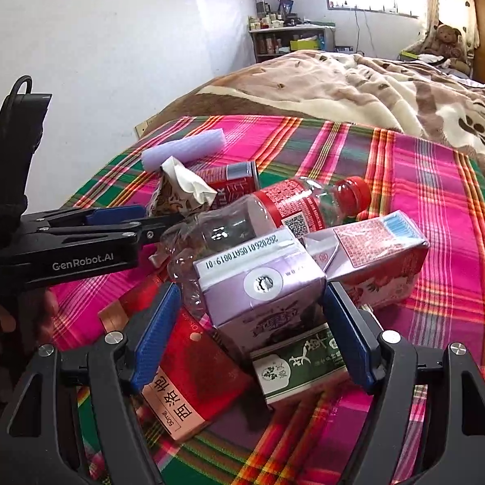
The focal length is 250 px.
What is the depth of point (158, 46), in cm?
114.8
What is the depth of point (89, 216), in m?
0.185
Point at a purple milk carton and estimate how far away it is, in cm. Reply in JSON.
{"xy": [263, 292], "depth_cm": 10.3}
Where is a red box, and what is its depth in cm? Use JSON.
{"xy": [190, 383], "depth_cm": 11.8}
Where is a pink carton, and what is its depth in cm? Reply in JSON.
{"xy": [374, 264], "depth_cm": 11.7}
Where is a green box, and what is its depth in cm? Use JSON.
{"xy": [300, 366], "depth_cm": 10.7}
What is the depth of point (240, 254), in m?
0.120
